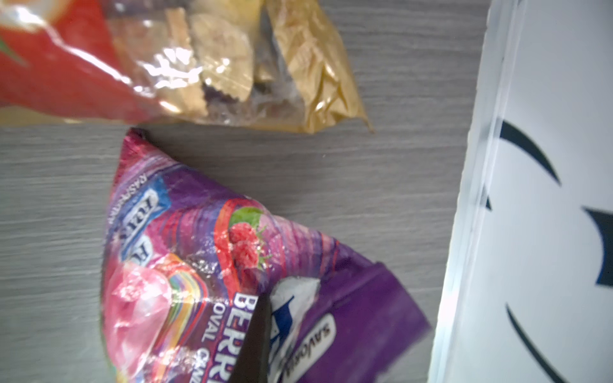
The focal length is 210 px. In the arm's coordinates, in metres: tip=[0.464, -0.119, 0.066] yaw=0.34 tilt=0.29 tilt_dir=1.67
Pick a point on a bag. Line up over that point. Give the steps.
Bag: at (199, 249)
Going straight down, the gripper lands at: (286, 259)
Offset right in the picture ≈ -0.034 m
Offset up in the picture ≈ 0.033 m
Picture right, in the arm's axes = (cos(yaw), sin(yaw)) = (cos(0.34), sin(0.34)) = (0.943, 0.333)
Picture up, in the arm's axes = (-sin(yaw), cos(yaw)) = (-0.333, 0.943)
Move = offset right × picture right + offset up × picture up = -0.034 × (0.943, 0.333) + 0.033 × (-0.333, 0.943) = (-0.043, 0.020) m
New position = tip + move = (0.464, -0.119) + (-0.043, 0.020) = (0.421, -0.099) m
Length of the move = √((-0.043)² + 0.020²) = 0.047 m
Already lined up (within 0.02 m)? 0.047 ≥ 0.02, so no
